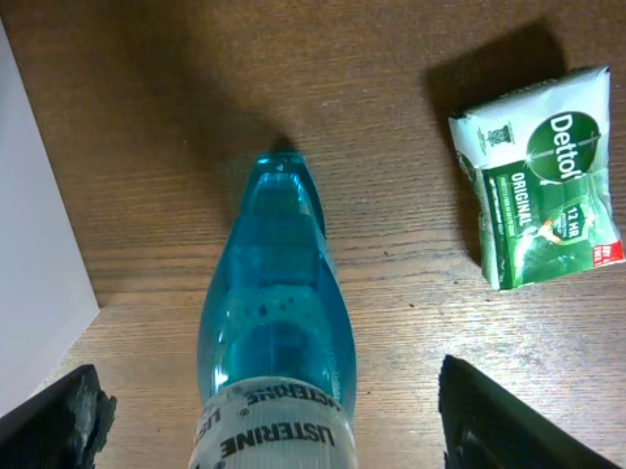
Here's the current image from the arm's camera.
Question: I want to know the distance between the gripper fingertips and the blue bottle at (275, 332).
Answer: 14 mm

